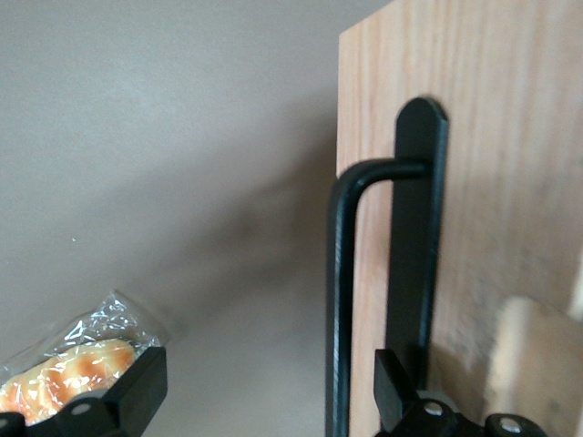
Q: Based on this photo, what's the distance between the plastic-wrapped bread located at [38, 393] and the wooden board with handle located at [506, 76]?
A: 41.1 cm.
